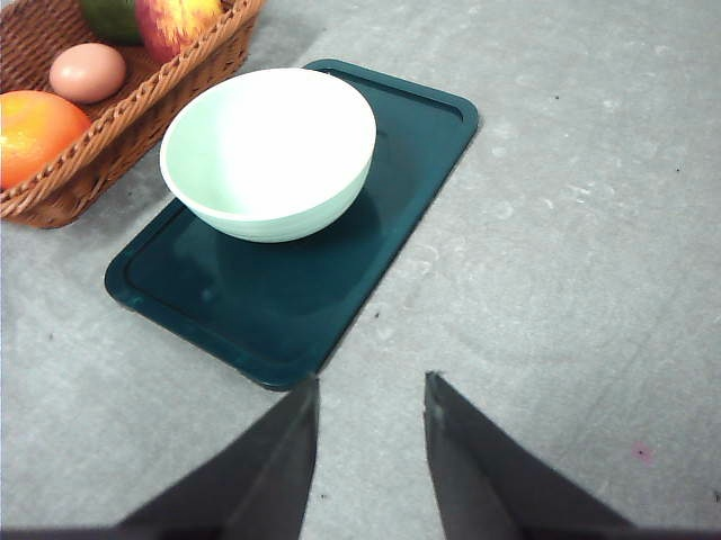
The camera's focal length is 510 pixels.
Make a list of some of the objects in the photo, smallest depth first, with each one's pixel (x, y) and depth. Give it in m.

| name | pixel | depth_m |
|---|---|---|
| dark green tray | [275, 313] | 0.315 |
| orange fruit | [36, 126] | 0.336 |
| brown wicker basket | [127, 124] | 0.343 |
| light green bowl | [279, 154] | 0.367 |
| brown egg | [92, 72] | 0.401 |

